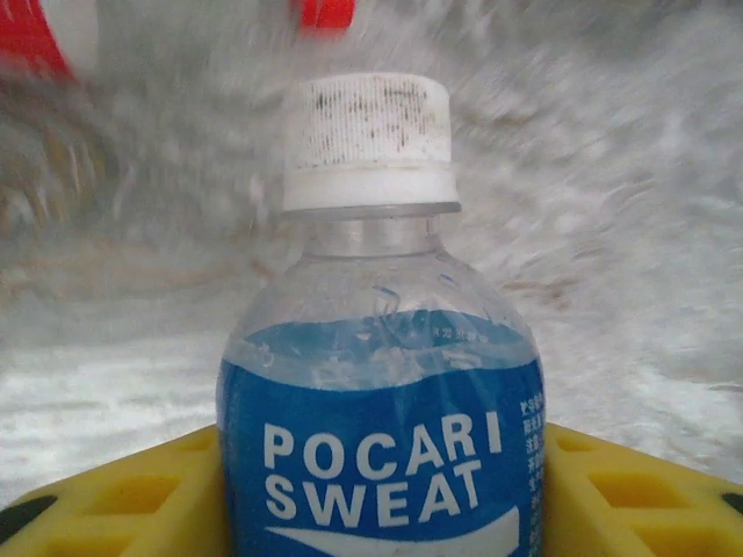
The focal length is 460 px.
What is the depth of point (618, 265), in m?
0.21
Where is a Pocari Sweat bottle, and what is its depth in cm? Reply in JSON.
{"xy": [374, 360], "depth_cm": 6.2}
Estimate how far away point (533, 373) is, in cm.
7.2
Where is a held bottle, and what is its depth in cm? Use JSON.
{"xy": [377, 383], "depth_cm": 6.0}
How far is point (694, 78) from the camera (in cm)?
21.8
